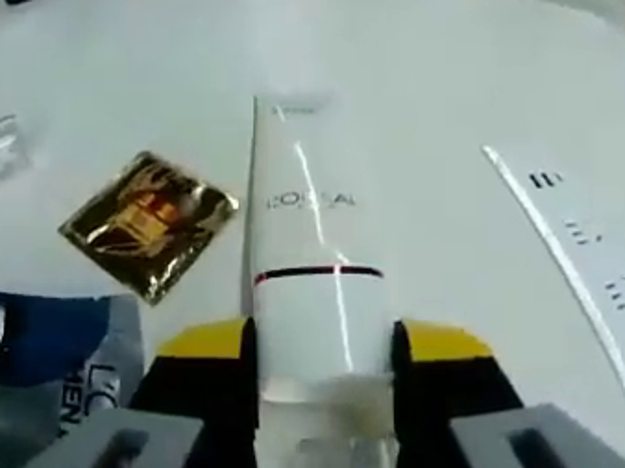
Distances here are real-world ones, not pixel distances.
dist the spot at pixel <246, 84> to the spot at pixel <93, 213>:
0.136 m.
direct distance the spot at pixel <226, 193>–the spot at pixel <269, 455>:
0.116 m.
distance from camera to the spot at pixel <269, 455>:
0.109 m.
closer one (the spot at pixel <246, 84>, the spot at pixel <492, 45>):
The spot at pixel <246, 84>.
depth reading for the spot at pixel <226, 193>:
0.178 m.
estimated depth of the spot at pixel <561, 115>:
0.256 m.
